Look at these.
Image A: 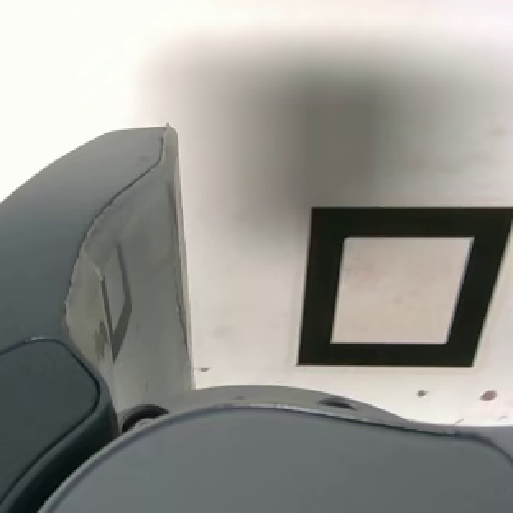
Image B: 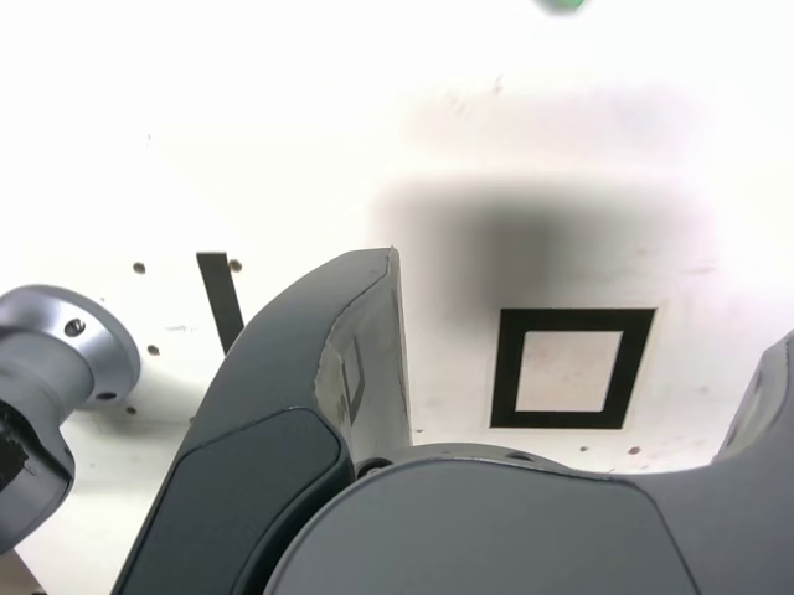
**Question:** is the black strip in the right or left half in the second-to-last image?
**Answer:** Right.

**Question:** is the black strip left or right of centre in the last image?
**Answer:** Right.

